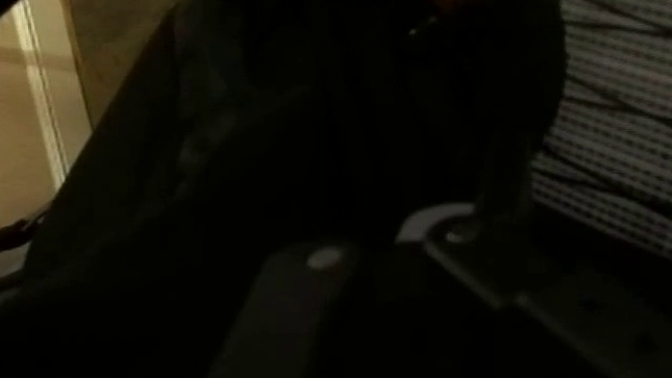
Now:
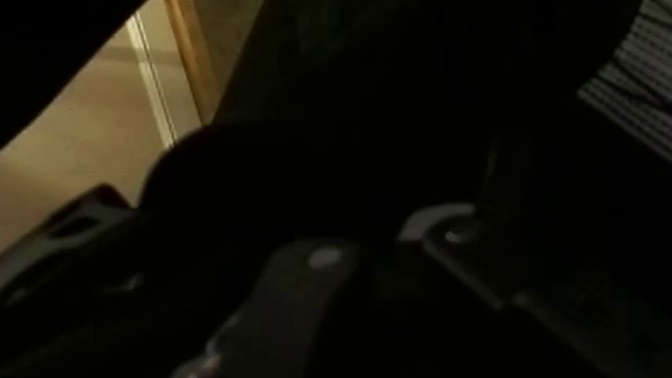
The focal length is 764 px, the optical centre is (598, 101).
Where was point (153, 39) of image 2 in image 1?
[45, 41]
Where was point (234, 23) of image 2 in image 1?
[115, 49]
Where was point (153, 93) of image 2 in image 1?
[41, 100]
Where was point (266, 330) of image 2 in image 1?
on the gripper
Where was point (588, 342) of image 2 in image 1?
on the gripper
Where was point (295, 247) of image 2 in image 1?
on the gripper
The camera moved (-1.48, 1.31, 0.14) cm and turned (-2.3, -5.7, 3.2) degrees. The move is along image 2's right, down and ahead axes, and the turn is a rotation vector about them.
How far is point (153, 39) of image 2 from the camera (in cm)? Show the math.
In image 1: (45, 41)
Lens distortion: small
With the camera's turn undone = (45, 41) rotated by (2.3, 5.7, -3.2) degrees = (149, 42)
Parallax in x = 149 - 153 = -4 px, too small to triangulate
Depth by eye ≈ 272.1 cm
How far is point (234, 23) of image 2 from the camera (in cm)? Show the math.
In image 1: (115, 49)
Lens distortion: small
With the camera's turn undone = (115, 49) rotated by (2.3, 5.7, -3.2) degrees = (211, 45)
Parallax in x = 211 - 234 = -23 px
Pixels from centre = 211 - 598 = -387 px
Depth = (focal length * move right - pixels from centre * move ahead) / parallax = (764 * (-1.48) - (-387) * 0.14) / (-23) = (-1130.72 - (-54.18)) / (-23) = -1076.54 / (-23) = 46.8 cm
